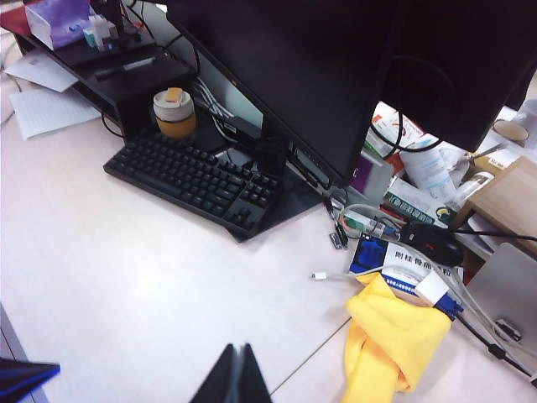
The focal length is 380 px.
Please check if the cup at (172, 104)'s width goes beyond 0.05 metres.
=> Yes.
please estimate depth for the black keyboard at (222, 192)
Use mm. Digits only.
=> 749
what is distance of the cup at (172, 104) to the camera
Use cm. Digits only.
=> 80.5
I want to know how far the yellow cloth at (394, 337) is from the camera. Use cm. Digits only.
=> 56.0
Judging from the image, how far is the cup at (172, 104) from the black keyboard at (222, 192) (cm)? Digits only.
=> 22.5
